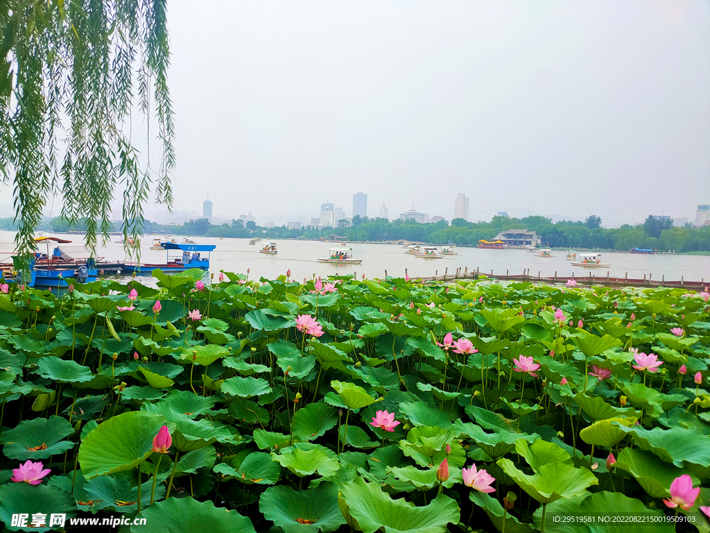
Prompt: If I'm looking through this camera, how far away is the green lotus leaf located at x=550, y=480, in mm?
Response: around 1931 mm

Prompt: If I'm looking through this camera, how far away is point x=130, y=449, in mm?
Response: around 1905 mm

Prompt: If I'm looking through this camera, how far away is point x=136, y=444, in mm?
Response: around 1909 mm

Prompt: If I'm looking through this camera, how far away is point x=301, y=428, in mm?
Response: around 2811 mm

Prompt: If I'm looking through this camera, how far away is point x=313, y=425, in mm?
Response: around 2832 mm

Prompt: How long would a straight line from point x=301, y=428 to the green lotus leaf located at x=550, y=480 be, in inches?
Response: around 56.4 in

